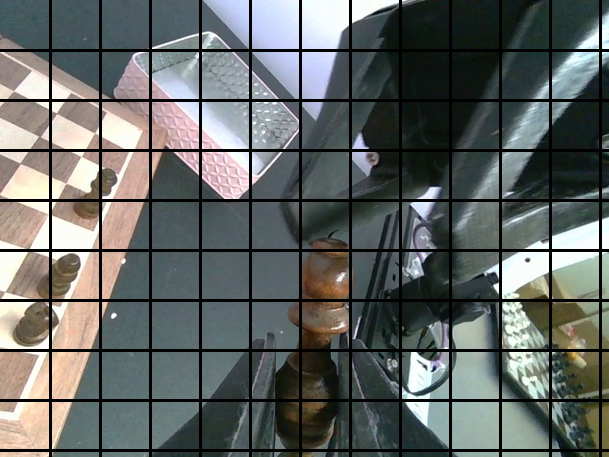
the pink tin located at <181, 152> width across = 19.8 centimeters
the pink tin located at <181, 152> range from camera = 39.7 centimeters
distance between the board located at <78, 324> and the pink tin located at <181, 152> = 21.6 centimeters
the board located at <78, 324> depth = 23.5 centimeters
